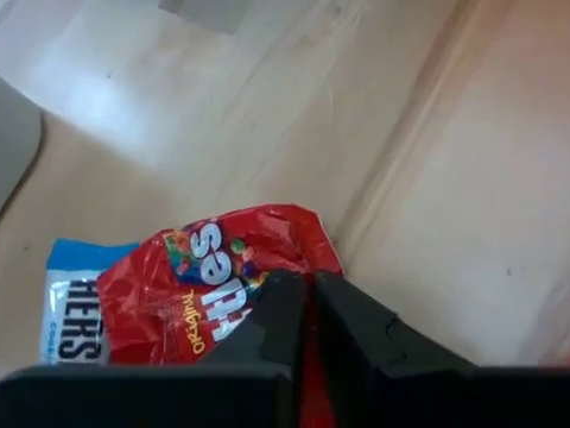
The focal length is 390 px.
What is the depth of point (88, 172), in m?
0.147
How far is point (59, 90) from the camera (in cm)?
16.3
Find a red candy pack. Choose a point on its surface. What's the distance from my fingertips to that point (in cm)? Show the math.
Where the fingertips would meet: pixel (311, 285), depth ~ 11.0 cm
Red candy pack: pixel (178, 289), depth ~ 10.9 cm
Ahead = object depth - fingertip depth = 10.9 - 11.0 = -0.1 cm
Right of the fingertips ~ -3.8 cm
Down from the fingertips ~ 0.1 cm
Distance = sqrt(ahead**2 + right**2 + down**2) = sqrt((-0.1)**2 + (-3.8)**2 + 0.1**2) = 3.8 cm
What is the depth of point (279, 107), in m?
0.132
